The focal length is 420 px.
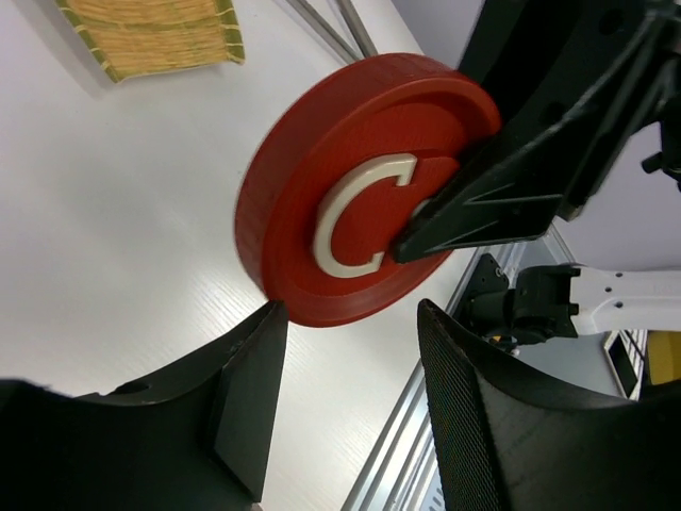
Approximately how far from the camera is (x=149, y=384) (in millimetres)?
75

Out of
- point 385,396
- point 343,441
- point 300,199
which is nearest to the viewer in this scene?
point 300,199

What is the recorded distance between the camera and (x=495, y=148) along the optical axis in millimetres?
164

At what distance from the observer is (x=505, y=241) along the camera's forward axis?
195 mm

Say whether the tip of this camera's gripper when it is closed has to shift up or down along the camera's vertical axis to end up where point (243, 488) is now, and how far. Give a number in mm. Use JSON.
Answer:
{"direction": "down", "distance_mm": 33}

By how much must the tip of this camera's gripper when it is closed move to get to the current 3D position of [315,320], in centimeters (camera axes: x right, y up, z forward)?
(-1.4, -0.9, 3.2)

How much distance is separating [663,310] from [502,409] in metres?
0.448

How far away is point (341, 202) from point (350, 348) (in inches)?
12.98

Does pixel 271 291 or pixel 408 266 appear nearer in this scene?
pixel 271 291

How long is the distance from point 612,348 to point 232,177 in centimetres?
83.7

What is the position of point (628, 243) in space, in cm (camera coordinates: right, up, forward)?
(50.9, 2.3, 74.1)

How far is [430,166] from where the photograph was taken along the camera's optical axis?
6.17 inches

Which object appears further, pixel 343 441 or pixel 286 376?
pixel 343 441

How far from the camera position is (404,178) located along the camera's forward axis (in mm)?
154

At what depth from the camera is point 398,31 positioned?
601 millimetres

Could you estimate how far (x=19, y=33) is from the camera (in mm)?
309

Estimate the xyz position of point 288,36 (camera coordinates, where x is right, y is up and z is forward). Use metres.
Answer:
(-0.065, 0.250, 0.471)

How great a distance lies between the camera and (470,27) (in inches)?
24.40

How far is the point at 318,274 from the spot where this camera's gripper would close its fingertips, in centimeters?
2.8

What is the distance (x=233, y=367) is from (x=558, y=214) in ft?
0.574

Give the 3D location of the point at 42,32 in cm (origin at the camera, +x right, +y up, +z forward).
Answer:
(-23.5, 17.3, 31.8)

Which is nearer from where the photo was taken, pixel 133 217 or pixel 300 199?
pixel 300 199

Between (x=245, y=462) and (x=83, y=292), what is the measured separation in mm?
274

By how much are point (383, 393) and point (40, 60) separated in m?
0.440

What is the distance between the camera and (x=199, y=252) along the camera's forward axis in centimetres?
36.6

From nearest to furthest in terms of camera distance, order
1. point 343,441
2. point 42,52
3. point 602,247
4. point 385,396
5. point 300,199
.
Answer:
point 300,199 < point 42,52 < point 343,441 < point 385,396 < point 602,247

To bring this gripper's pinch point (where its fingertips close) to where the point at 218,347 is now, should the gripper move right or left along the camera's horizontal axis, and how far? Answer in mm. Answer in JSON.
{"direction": "left", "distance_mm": 31}
